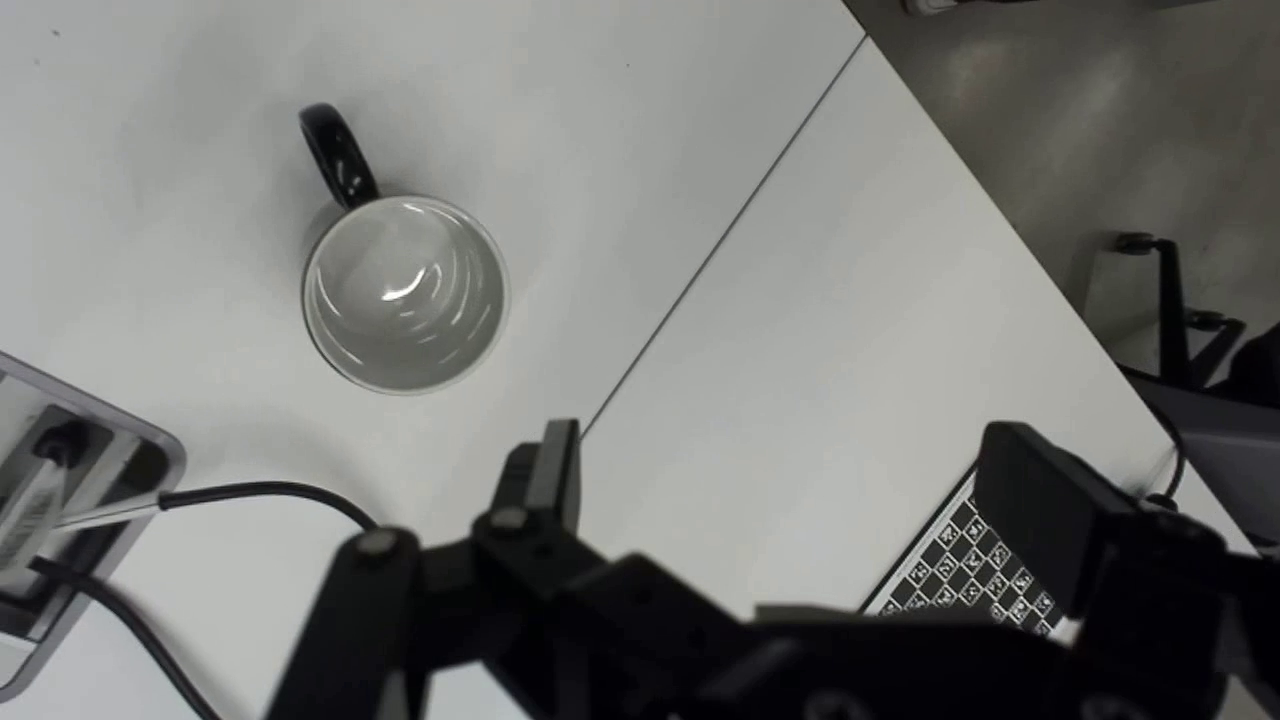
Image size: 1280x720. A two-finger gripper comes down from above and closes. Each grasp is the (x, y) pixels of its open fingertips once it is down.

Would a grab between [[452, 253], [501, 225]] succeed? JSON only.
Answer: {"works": true}

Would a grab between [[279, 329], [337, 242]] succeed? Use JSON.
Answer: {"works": false, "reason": "finger_hits_object"}

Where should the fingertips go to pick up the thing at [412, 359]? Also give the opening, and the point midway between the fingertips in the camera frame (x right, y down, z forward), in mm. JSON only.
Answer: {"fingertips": [[308, 206], [508, 238]], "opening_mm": 90, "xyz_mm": [-106, -65, 343]}

